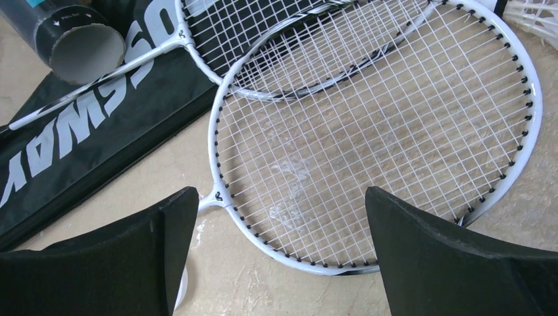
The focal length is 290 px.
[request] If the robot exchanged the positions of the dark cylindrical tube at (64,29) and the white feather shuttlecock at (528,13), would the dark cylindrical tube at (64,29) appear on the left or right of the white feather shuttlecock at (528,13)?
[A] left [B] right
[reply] B
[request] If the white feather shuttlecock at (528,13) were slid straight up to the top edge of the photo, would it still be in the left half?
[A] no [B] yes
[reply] A
